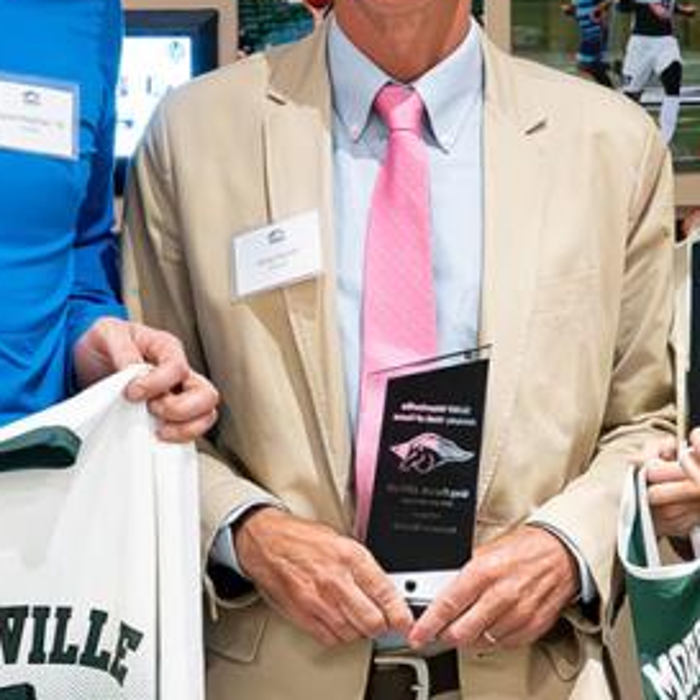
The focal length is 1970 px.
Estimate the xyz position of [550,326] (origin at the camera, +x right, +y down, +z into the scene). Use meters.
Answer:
(0.23, -0.03, 2.27)

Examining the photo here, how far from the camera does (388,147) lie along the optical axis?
7.67 ft

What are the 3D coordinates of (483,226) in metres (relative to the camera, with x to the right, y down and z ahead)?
(0.15, -0.14, 2.30)

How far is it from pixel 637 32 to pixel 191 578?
6.27 feet

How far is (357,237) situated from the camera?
2.31m

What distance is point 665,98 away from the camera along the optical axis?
3662 mm

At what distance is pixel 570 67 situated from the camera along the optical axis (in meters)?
3.65

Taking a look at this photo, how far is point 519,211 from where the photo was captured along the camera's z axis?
228 cm

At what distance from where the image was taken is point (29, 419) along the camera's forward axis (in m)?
2.00

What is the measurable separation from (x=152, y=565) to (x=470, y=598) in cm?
35

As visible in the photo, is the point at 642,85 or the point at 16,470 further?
the point at 642,85

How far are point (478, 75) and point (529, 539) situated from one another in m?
0.58

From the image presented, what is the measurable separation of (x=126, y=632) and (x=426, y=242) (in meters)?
0.57

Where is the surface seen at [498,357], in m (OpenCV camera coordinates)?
(0.17, 0.01, 2.26)

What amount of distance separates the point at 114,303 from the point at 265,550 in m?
0.37

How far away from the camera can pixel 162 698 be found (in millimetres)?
2091

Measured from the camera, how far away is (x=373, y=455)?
223cm

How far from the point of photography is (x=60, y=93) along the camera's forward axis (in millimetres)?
2248

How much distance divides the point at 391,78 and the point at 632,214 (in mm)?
329

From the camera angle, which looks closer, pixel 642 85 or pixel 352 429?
pixel 352 429

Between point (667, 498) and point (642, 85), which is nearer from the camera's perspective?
point (667, 498)
